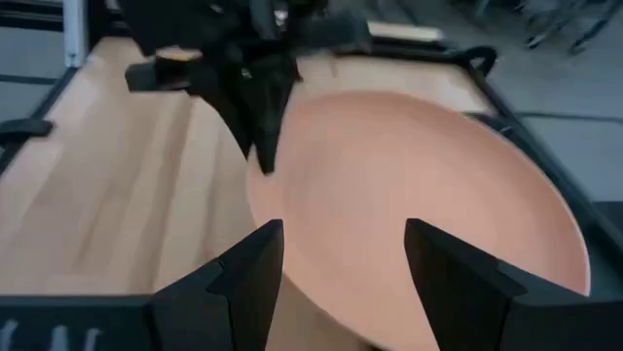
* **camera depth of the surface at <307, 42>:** 7.5 inches.
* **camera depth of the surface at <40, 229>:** 11.9 inches.
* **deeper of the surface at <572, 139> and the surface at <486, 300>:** The surface at <572, 139>.
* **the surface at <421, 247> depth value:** 3.6 inches.
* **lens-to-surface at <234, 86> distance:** 8.7 inches.
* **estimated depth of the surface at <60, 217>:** 12.4 inches.
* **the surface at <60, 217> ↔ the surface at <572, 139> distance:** 103.4 inches.
